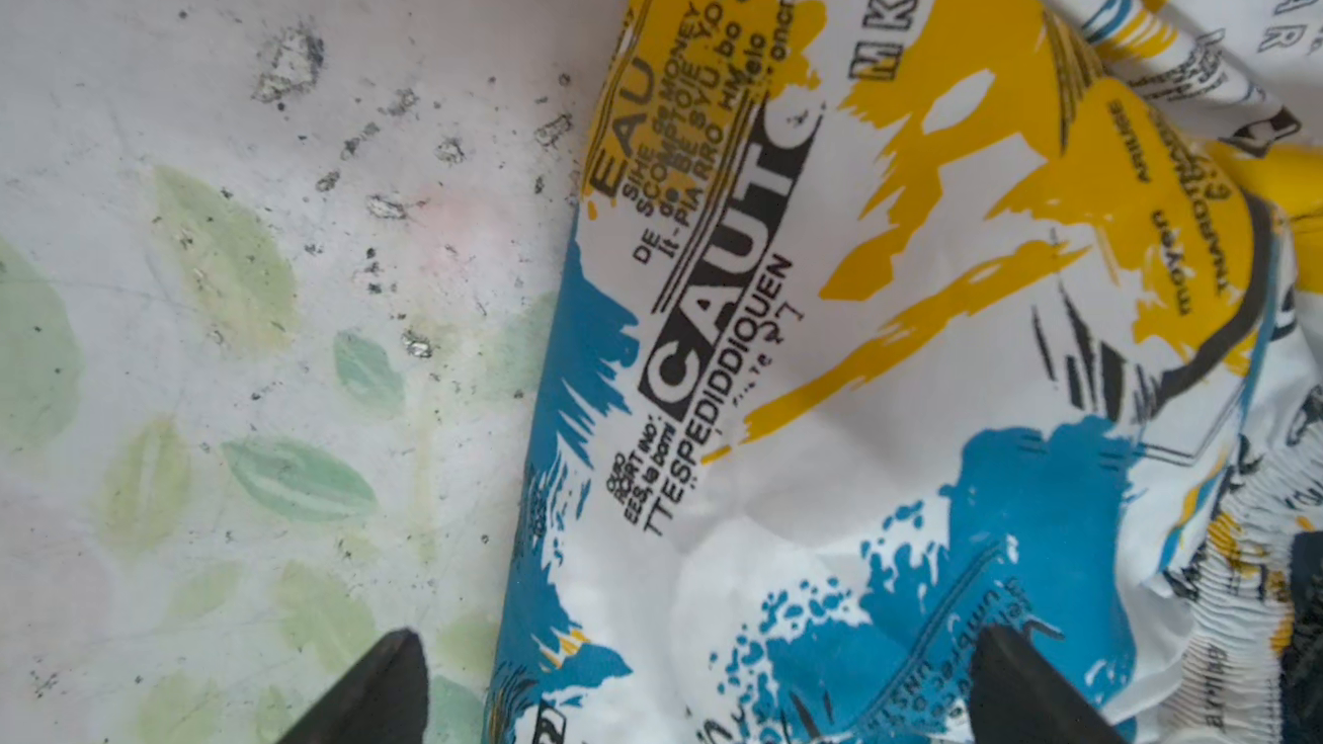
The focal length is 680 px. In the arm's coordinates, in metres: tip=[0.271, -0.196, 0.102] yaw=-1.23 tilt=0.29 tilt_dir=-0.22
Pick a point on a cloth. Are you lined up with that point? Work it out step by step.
Cloth: pixel (913, 227)
Spot straight below the gripper: (664, 516)
Error right in the image ≈ 0.044 m
Error up in the image ≈ 0.053 m
Image right, in the arm's axes = (cos(yaw), sin(yaw)) = (cos(-1.23), sin(-1.23)) = (0.334, -0.942)
Image up, in the arm's axes = (-sin(yaw), cos(yaw)) = (0.942, 0.334)
Move = error right * image right + error up * image up = 0.044 * (0.334, -0.942) + 0.053 * (0.942, 0.334) = (0.065, -0.024) m
New position = tip + move = (0.271, -0.196) + (0.065, -0.024) = (0.336, -0.220) m
Distance to move = sqrt(0.065^2 + (-0.024)^2) = 0.069 m
Lined up (within 0.02 m)? 0.069 >= 0.02, so no
